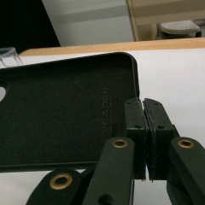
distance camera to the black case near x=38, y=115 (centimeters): 11.6
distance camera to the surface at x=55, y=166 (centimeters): 9.4
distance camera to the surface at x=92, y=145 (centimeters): 9.5
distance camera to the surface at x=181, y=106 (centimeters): 23.5
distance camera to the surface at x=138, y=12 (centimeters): 136.1
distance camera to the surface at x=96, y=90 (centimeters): 11.4
